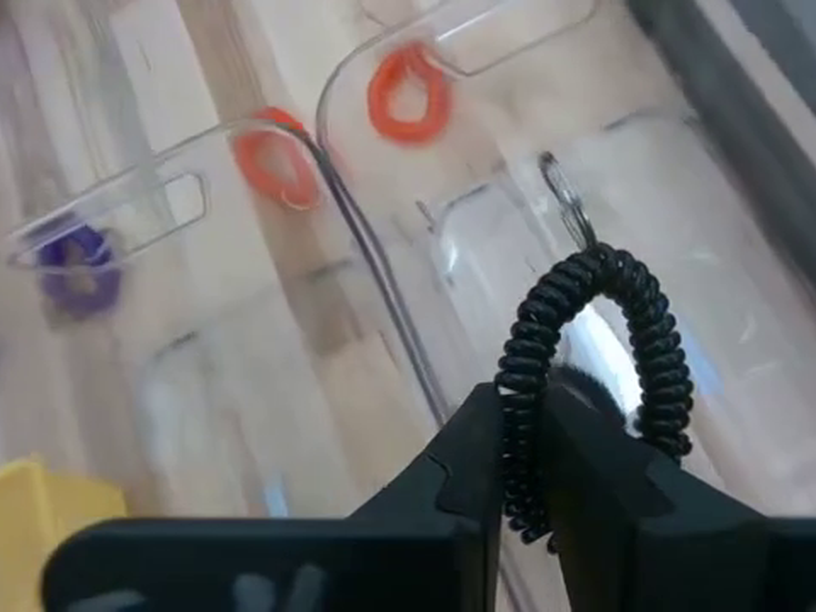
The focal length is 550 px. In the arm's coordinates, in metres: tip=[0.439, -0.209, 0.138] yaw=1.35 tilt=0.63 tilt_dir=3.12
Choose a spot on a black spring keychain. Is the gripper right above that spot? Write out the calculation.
Black spring keychain: pixel (600, 274)
Spot straight below the gripper: (539, 433)
Offset right in the picture ≈ 0.016 m
Offset up in the picture ≈ 0.021 m
Picture right, in the arm's axes = (cos(yaw), sin(yaw)) = (cos(1.35), sin(1.35)) = (0.219, 0.976)
Picture up, in the arm's axes = (-sin(yaw), cos(yaw)) = (-0.976, 0.219)
Move = offset right * picture right + offset up * picture up = 0.016 * (0.219, 0.976) + 0.021 * (-0.976, 0.219) = (-0.017, 0.020) m
New position = tip + move = (0.439, -0.209) + (-0.017, 0.020) = (0.422, -0.189) m
Distance to move = sqrt((-0.017)^2 + 0.020^2) = 0.026 m
Lined up (within 0.02 m)? 0.026 >= 0.02, so no
